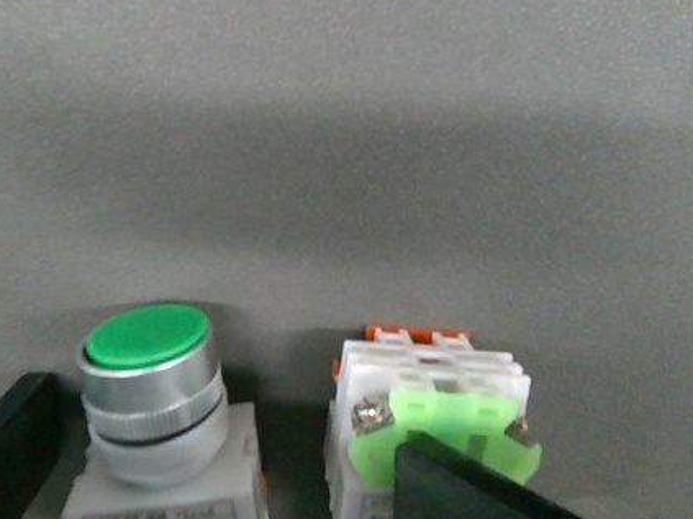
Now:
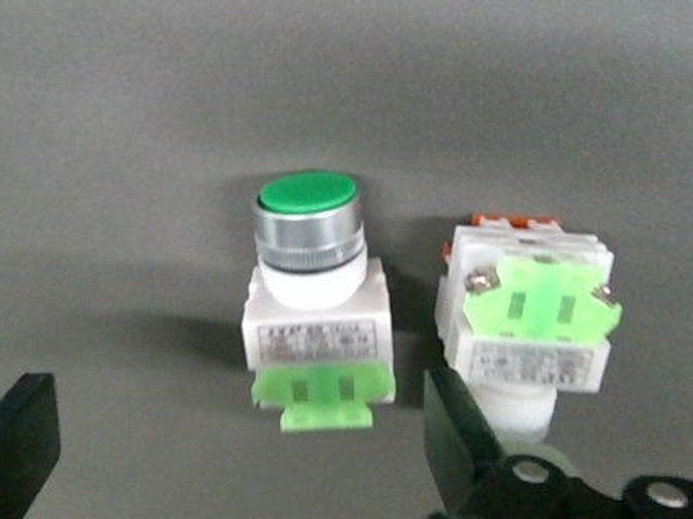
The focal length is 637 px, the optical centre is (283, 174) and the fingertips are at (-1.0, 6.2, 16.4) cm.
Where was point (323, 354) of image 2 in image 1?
out of view
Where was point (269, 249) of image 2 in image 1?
[98, 416]
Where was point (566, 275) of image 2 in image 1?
[473, 408]
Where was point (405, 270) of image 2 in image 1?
[289, 395]
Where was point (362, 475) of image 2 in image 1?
out of view
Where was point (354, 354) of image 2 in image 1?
out of view
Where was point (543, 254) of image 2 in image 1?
[446, 379]
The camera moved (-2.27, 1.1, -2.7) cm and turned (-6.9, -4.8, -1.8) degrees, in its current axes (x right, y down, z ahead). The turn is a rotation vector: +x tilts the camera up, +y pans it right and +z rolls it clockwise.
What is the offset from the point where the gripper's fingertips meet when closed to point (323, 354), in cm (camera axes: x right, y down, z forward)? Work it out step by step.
Match in image 1: out of view, so can't triangulate
Depth ≈ 15.8 cm
Right of the camera = (x − centre x) × depth / focal length = (323 − 283) × 15.8 / 637 = 1.0 cm
Down from the camera = (y − centre y) × depth / focal length = (354 − 174) × 15.8 / 637 = 4.5 cm
From the fingertips = (right, down, depth) − fingertips = (1.0, 4.5, 15.8) − (-1.0, 6.2, 16.4) = (2.0, -1.7, -0.6) cm
Is that point where the fingertips would close? maybe
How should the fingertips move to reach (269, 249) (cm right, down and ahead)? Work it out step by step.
Match in image 1: (98, 416)
Lens distortion: small
Corrected for the turn = (98, 416) rotated by (6.9, 4.8, 1.8) degrees = (154, 323)
Parallax in x = 154 − 269 = -115 px
Pixels from centre = 154 − 283 = -129 px
Depth = (focal length × move right − pixels from centre × move ahead) / parallax = (637 × (-2.27) − (-129) × (-2.7)) / (-115) = (-1445.99 − 348.3) / (-115) = -1794.29 / (-115) = 15.6 cm
Right of the camera = (x − centre x) × depth / focal length = (269 − 283) × 15.6 / 637 = -0.3 cm
Down from the camera = (y − centre y) × depth / focal length = (249 − 174) × 15.6 / 637 = 1.8 cm
From the fingertips = (right, down, depth) − fingertips = (-0.3, 1.8, 15.6) − (-1.0, 6.2, 16.4) = (0.7, -4.4, -0.8) cm
Is that point where the fingertips would close? no
